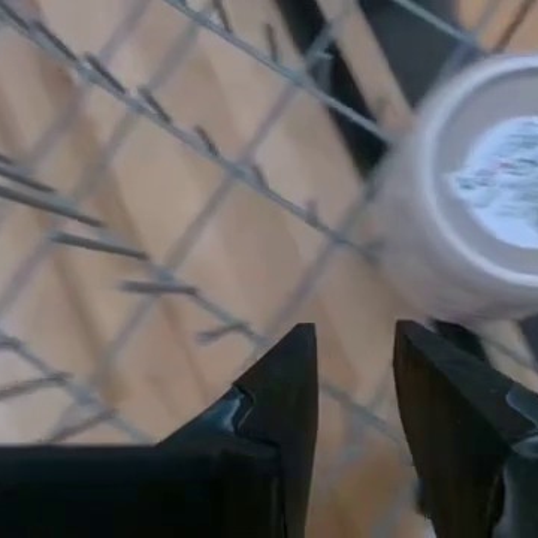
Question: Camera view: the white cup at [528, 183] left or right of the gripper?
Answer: Confirmed: right.

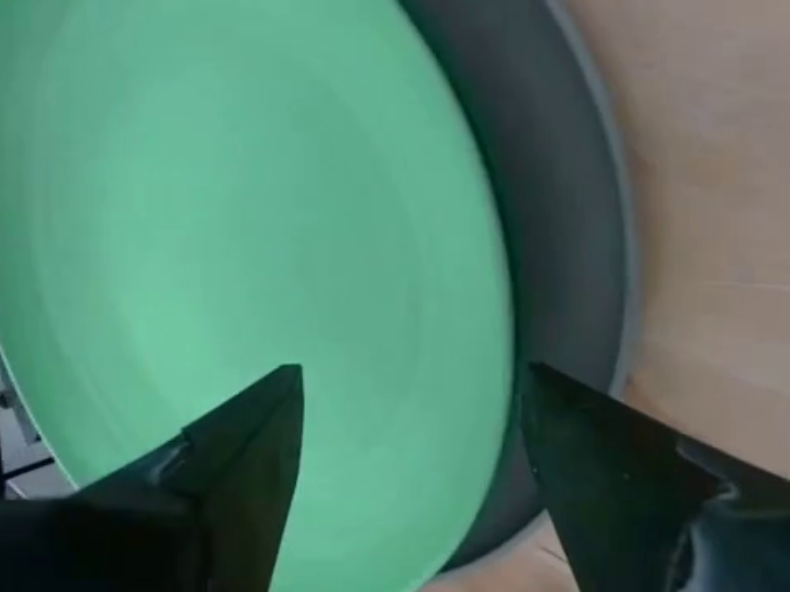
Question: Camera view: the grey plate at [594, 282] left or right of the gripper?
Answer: Confirmed: right.

